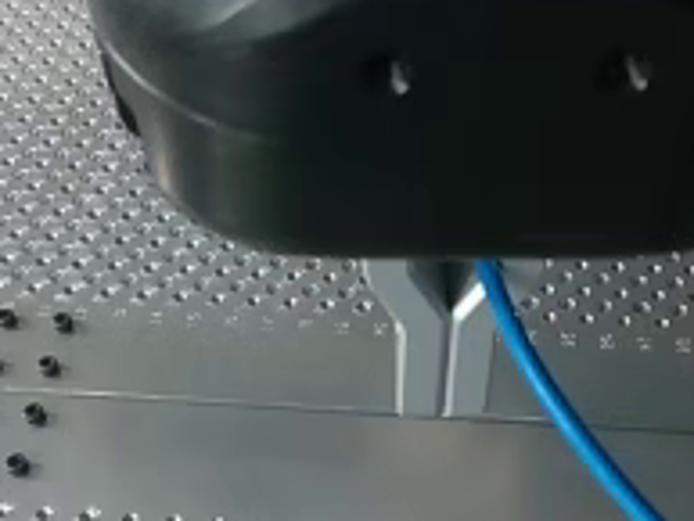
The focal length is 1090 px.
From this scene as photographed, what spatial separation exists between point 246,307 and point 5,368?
127 mm

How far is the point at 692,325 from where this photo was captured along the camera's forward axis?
1.904 ft

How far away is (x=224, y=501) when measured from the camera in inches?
19.78

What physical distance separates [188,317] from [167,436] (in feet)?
0.256

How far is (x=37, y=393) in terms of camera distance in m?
0.546

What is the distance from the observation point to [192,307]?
1.925 ft

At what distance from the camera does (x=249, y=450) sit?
522 mm

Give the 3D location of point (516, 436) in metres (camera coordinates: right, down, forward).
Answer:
(0.083, 0.086, 0.529)

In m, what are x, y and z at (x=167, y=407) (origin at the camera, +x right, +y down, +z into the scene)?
(-0.090, 0.073, 0.540)

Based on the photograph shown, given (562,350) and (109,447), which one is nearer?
(109,447)

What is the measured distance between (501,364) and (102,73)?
34.1cm

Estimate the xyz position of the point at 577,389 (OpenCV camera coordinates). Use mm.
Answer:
(117, 66, 549)

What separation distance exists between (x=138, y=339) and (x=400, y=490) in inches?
6.44

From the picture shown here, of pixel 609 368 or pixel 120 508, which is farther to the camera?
pixel 609 368

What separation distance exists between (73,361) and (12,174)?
155 millimetres

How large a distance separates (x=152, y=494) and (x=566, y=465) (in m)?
0.197

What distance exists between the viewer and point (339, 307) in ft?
1.927

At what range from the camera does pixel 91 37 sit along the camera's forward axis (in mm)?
756

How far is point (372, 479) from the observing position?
511 mm

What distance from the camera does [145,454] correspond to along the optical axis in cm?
52.1

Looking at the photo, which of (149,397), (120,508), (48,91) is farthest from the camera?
(48,91)

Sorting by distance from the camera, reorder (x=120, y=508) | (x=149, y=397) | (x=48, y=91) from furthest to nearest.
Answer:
1. (x=48, y=91)
2. (x=149, y=397)
3. (x=120, y=508)

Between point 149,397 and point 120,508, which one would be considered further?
point 149,397
